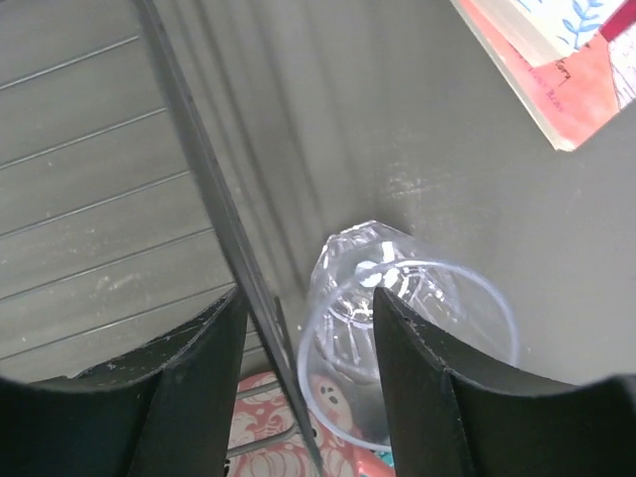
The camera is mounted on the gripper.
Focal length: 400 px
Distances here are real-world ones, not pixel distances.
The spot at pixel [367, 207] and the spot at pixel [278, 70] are 8 centimeters apart.
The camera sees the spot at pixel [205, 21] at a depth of 19 centimeters.
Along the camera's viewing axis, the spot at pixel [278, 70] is 20 centimeters out.
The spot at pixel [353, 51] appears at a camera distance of 20 centimeters.
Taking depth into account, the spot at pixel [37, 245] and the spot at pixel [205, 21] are 15 centimeters apart.
